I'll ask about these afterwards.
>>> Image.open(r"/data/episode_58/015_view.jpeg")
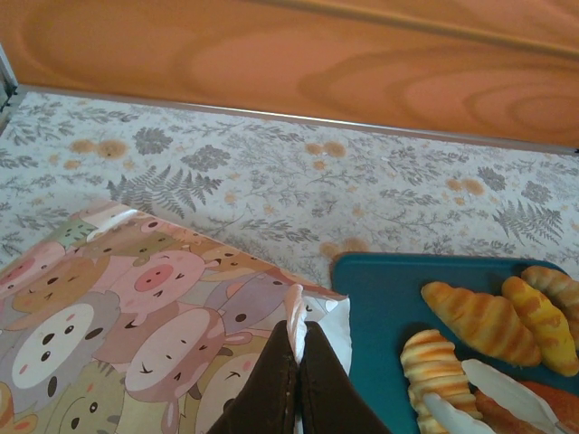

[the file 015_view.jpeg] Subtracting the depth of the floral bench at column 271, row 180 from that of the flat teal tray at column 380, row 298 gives -0.09 m.
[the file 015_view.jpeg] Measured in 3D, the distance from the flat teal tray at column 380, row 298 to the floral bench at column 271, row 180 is 0.24 m.
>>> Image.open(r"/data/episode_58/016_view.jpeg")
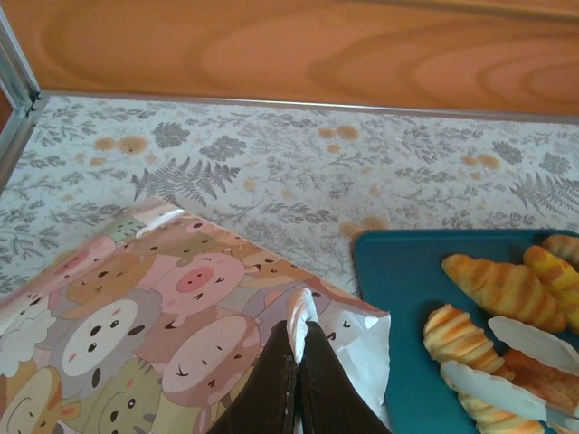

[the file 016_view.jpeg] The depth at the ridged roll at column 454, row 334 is 0.38 m.
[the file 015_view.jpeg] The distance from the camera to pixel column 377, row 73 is 0.63 m.
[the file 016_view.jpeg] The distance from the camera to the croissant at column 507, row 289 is 0.42 m.
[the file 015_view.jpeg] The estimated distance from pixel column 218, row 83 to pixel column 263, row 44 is 0.11 m.
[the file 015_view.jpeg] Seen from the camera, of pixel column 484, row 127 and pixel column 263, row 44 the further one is pixel column 484, row 127.
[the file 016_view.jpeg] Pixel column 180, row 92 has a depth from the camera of 0.65 m.
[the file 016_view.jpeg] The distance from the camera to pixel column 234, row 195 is 0.51 m.
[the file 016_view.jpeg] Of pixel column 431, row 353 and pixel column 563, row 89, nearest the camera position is pixel column 431, row 353.
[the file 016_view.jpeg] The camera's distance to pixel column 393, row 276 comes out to 0.46 m.
